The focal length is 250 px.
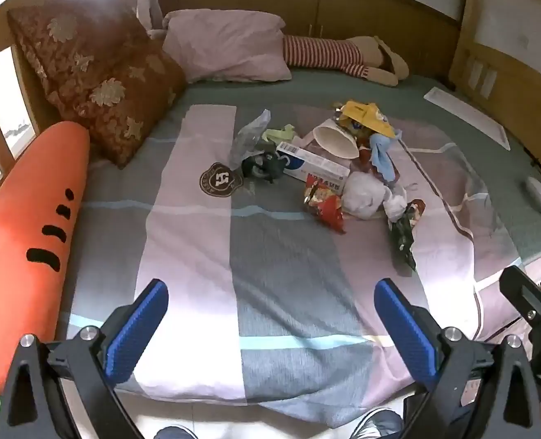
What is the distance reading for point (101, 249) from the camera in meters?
0.313

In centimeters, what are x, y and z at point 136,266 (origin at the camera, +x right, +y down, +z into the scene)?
(-18.0, 6.5, 30.3)

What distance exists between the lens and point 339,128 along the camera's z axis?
404mm

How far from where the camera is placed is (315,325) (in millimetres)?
274

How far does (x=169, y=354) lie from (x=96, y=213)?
0.270 metres

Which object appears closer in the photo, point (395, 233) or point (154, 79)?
point (395, 233)

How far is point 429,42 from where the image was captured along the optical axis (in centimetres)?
110.2

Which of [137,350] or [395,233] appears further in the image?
[395,233]

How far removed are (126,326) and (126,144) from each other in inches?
18.45

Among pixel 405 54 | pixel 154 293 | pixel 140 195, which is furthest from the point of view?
pixel 405 54

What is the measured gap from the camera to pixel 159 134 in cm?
52.1

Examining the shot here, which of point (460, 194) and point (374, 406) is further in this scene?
point (460, 194)

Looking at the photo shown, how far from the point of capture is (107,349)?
6.2 cm

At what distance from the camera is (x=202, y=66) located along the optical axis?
0.724 meters

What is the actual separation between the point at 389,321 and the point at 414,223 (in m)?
0.318

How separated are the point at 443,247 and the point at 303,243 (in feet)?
0.828

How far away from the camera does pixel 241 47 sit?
2.461ft

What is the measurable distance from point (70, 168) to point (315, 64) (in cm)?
101.5

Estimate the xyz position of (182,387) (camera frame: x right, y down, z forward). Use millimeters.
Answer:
(-97, 188, 224)

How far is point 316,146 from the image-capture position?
0.436 m

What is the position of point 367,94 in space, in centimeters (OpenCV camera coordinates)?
(36.0, -46.0, 80.6)

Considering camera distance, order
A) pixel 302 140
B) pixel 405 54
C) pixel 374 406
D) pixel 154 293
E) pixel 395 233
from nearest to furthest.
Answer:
pixel 154 293, pixel 374 406, pixel 395 233, pixel 302 140, pixel 405 54

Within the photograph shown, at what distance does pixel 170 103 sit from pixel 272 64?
43.0 cm
